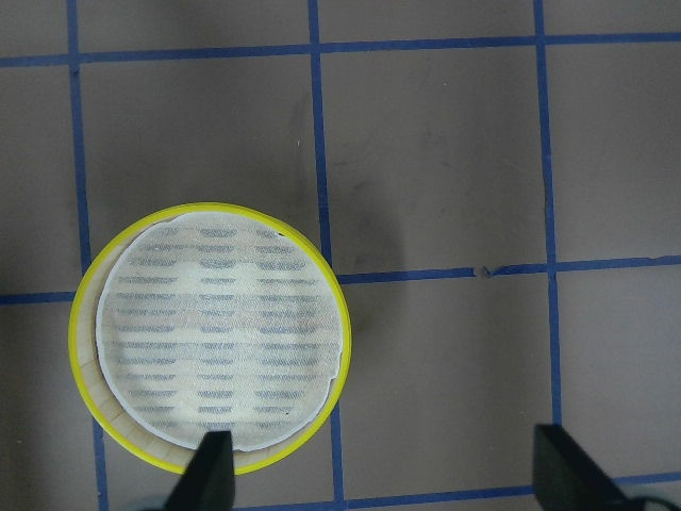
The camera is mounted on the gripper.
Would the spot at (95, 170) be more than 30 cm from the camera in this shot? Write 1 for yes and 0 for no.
1

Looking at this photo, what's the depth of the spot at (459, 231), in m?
0.518 m from the camera.

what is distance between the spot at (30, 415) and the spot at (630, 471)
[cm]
I get 64.1 cm.

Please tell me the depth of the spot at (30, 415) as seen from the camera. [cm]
Looks like 50.3 cm.

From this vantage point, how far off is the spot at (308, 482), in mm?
It's roughly 519 mm from the lens.

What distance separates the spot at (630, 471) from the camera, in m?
0.535 m from the camera.

